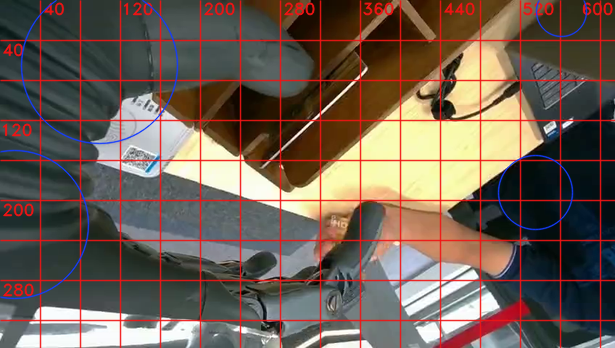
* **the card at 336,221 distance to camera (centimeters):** 45.5
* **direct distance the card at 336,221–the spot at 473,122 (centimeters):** 22.6
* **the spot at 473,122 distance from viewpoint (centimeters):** 40.4
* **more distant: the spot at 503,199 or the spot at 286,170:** spot at 503,199
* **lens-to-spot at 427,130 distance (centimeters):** 38.9
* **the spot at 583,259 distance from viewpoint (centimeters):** 56.1
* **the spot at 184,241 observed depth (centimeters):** 176.7
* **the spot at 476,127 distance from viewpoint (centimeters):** 41.5
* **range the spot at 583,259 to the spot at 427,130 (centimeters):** 44.1
